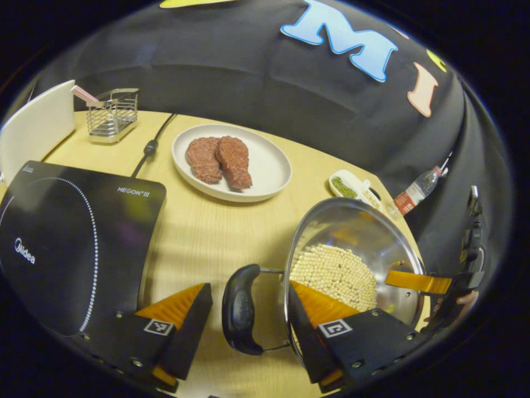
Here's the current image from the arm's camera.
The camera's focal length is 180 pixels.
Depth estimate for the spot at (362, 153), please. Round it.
60 cm or so.

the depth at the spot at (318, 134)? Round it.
Maybe 52 cm.

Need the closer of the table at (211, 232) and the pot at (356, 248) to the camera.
That would be the table.

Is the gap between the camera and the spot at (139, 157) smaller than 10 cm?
No

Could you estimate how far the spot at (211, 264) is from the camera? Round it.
It's roughly 18 cm from the lens.

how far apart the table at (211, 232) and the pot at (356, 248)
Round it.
Straight line: 22 cm.

